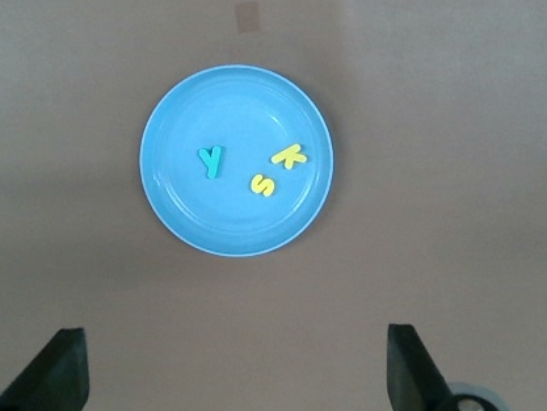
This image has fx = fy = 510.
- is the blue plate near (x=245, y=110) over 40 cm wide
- no
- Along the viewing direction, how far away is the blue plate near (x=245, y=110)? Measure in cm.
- roughly 53.0 cm
